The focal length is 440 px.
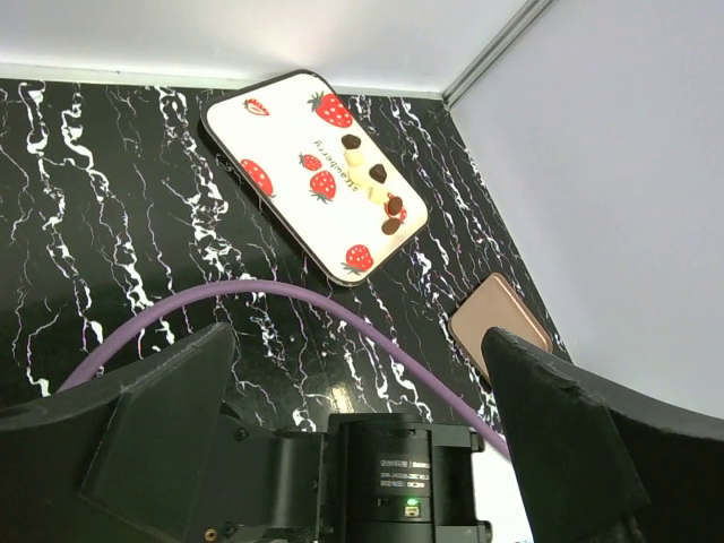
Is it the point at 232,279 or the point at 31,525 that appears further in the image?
the point at 232,279

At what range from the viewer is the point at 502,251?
0.886 m

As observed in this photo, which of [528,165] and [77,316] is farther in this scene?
[528,165]

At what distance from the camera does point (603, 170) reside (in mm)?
798

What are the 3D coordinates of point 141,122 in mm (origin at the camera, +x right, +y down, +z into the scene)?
(-305, -210, 601)

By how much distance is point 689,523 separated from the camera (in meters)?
0.060

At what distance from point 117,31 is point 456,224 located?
2.008 ft

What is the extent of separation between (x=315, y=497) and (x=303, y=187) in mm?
545

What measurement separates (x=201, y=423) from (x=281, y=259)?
0.518m

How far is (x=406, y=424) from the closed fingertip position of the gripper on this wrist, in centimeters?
11.7

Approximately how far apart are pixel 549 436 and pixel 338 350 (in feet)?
1.744

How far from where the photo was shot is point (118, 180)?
55.5cm

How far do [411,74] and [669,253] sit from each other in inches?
23.32

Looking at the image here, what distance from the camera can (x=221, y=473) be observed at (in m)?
0.183

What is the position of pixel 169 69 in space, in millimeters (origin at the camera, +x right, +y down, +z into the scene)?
(-289, -306, 648)

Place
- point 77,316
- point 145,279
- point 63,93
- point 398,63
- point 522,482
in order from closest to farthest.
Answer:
point 522,482 < point 77,316 < point 145,279 < point 63,93 < point 398,63

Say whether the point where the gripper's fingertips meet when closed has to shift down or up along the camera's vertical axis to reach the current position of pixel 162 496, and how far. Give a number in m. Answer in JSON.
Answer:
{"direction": "down", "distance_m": 0.030}

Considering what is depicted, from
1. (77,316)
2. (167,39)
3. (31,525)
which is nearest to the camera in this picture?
(31,525)

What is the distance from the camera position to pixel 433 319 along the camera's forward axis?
727 millimetres

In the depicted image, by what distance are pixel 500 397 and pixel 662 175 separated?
778 mm

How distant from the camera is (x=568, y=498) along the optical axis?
8.9 centimetres

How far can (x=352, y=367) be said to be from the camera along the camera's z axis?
0.620 meters

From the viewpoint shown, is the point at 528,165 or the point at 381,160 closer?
the point at 381,160

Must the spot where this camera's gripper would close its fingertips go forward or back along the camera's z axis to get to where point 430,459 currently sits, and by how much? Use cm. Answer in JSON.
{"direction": "forward", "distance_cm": 9.0}

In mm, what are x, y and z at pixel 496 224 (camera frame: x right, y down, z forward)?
(273, -106, 908)

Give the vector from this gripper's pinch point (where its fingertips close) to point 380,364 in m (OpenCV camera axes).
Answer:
(0.027, 0.110, 0.495)

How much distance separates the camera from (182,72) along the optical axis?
0.661 meters
